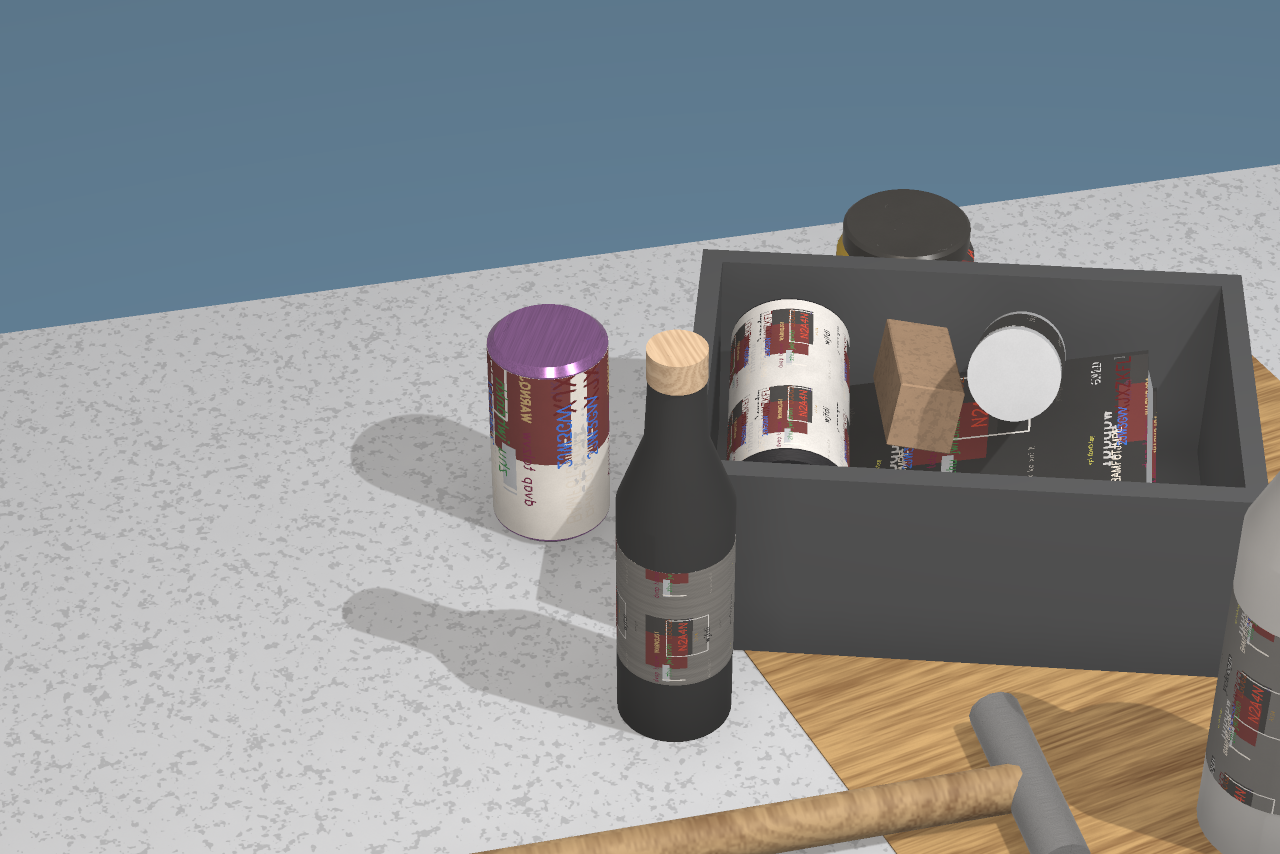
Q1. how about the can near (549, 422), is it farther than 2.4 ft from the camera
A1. Yep

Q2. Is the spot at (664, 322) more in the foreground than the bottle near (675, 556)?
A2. Nope

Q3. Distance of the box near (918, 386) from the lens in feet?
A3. 5.1

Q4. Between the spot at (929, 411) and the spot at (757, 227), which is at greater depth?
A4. spot at (757, 227)

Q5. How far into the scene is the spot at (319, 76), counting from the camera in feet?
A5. 11.9

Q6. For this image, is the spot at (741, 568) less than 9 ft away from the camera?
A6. Yep

